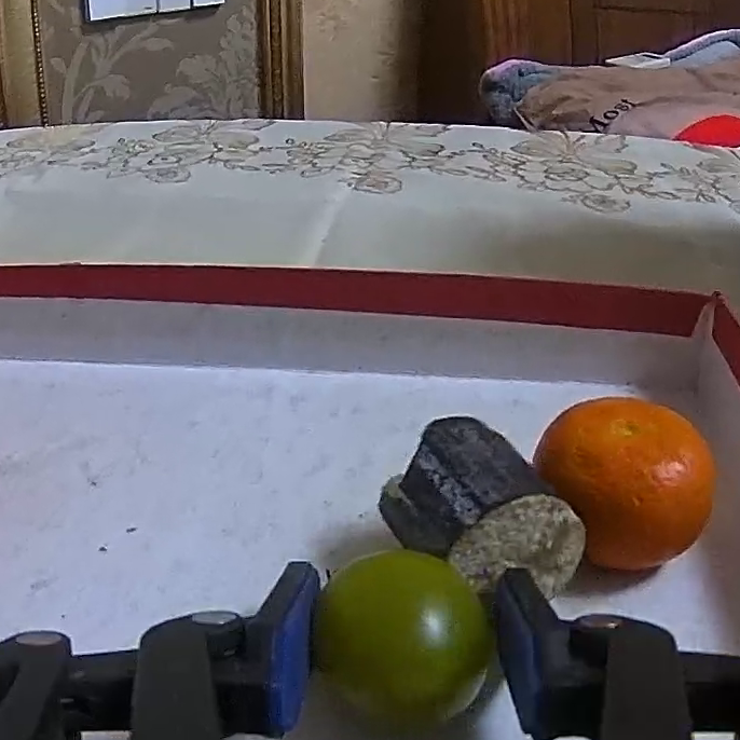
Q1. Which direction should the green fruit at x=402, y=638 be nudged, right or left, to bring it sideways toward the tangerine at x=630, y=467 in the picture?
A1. right

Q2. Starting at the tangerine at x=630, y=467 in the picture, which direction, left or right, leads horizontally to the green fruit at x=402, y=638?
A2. left

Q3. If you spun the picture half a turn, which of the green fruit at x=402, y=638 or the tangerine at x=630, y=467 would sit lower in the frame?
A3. the tangerine

